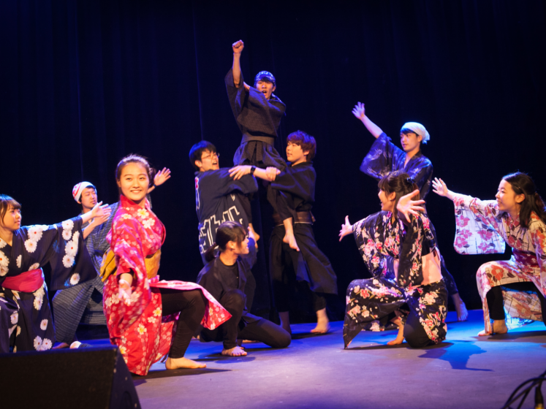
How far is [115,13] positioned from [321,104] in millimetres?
2053

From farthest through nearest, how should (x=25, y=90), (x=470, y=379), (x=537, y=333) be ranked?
(x=25, y=90), (x=537, y=333), (x=470, y=379)

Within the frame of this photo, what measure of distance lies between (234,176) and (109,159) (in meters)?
1.46

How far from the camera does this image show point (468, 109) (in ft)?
15.2

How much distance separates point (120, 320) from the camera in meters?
2.31

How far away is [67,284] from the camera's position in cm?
364

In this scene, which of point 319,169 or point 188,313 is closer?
point 188,313

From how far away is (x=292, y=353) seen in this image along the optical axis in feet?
9.53

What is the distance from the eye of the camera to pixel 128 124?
4552 mm

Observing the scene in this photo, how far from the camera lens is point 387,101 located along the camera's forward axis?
4698mm

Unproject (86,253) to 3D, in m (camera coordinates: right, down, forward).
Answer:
(-1.36, 0.36, 3.72)

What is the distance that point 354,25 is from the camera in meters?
4.76

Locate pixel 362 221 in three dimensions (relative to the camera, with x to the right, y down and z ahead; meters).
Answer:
(0.58, 0.11, 3.31)

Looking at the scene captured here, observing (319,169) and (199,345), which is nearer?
(199,345)

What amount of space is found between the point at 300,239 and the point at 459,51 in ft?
8.00

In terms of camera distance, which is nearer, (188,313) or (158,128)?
(188,313)

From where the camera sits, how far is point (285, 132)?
15.1 feet

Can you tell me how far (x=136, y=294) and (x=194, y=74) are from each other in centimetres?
284

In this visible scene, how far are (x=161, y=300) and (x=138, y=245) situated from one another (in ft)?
0.98

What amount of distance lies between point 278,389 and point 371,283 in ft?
3.86

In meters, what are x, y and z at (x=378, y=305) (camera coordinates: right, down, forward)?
(0.61, 0.59, 2.94)

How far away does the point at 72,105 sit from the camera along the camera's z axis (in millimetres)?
4481

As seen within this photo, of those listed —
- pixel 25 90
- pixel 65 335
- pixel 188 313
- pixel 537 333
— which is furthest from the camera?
pixel 25 90
